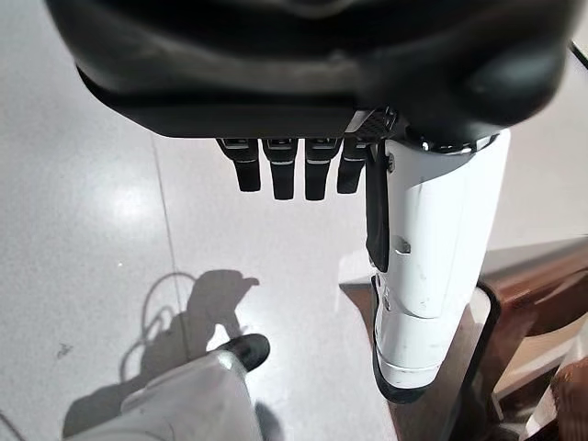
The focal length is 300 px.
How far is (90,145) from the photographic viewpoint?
23.87 inches

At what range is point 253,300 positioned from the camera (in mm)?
550

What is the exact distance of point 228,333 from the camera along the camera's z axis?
1.708ft

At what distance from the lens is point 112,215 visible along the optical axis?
56.3cm

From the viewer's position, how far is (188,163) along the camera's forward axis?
25.02 inches

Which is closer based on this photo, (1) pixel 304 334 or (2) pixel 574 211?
(1) pixel 304 334

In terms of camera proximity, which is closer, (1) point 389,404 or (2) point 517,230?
(1) point 389,404

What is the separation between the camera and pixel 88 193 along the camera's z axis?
1.868ft

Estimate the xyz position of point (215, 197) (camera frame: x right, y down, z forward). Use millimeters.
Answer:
(-180, -39, 619)

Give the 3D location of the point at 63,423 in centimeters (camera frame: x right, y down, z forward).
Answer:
(-34.8, 30.3, 43.3)

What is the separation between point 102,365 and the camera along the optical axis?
471 millimetres

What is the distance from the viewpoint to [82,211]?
554 mm

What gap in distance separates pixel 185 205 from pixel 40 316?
0.287 meters

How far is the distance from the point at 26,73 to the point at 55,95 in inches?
3.48

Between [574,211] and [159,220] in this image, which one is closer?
[159,220]

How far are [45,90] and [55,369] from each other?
21.99 inches

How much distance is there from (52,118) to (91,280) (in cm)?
35.7

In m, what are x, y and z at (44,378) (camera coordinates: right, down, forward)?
(-0.390, 0.246, 0.450)

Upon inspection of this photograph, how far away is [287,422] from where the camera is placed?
48.2cm

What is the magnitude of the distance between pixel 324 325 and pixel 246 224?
24.8 centimetres

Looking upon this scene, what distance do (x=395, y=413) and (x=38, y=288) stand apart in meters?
0.639
